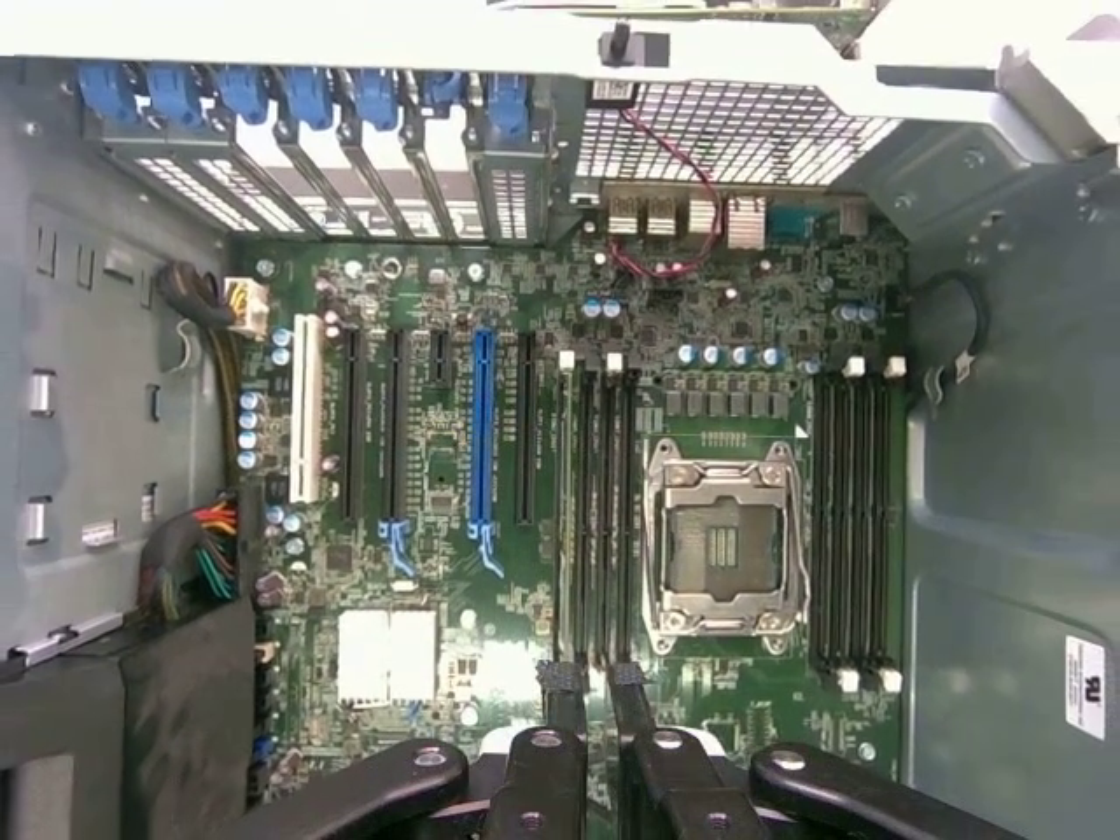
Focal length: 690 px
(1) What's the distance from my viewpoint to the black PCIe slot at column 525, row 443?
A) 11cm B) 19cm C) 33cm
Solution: C)
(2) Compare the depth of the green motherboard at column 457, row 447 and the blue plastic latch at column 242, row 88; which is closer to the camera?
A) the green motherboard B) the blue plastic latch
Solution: B)
